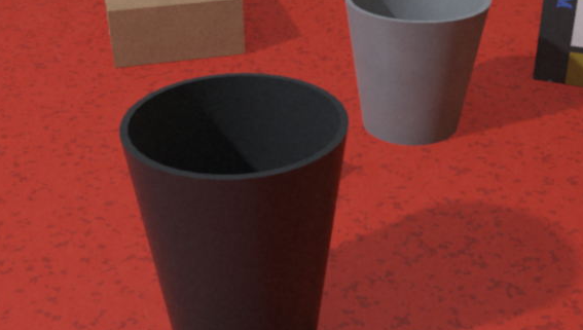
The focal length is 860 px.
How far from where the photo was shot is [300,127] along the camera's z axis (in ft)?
1.157

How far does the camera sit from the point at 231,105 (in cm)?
35.9

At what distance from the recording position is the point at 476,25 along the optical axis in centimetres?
48.1

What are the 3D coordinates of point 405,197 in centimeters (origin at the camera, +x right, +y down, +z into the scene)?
(6.2, 1.8, 46.9)

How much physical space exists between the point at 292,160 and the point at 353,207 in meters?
0.109

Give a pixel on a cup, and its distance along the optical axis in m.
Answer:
(414,55), 0.479 m

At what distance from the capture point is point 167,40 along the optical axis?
62.4 cm

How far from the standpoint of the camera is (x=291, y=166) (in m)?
0.290

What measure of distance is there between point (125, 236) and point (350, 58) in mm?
260

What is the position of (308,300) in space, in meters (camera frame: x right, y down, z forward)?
(0.007, 0.053, 0.336)

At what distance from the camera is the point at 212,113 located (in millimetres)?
358

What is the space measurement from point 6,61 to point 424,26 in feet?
1.099

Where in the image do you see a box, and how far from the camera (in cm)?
[170,3], 61.2 cm

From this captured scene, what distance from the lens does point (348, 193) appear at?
474 mm

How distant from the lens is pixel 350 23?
1.648 feet
